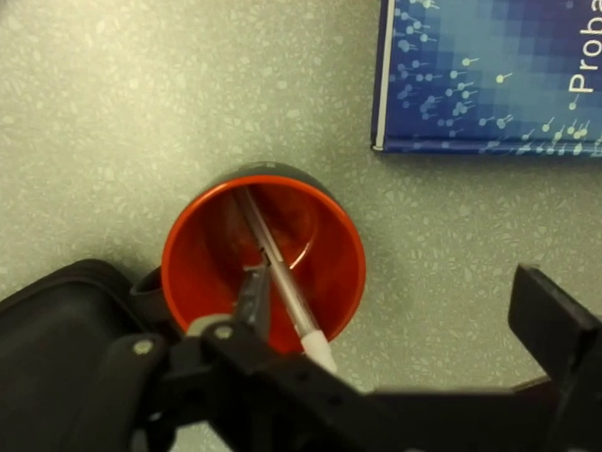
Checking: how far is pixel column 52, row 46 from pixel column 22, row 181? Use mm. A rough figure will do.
78 mm.
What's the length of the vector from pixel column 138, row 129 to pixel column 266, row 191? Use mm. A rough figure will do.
80 mm.
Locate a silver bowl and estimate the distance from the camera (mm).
Not in frame.
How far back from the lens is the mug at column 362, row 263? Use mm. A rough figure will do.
199 mm.
